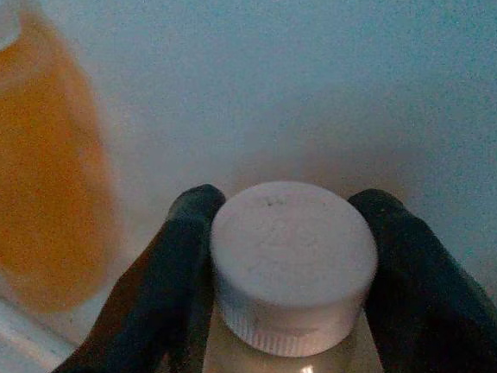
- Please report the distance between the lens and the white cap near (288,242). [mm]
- 72 millimeters
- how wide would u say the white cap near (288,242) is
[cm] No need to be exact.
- 3 centimeters
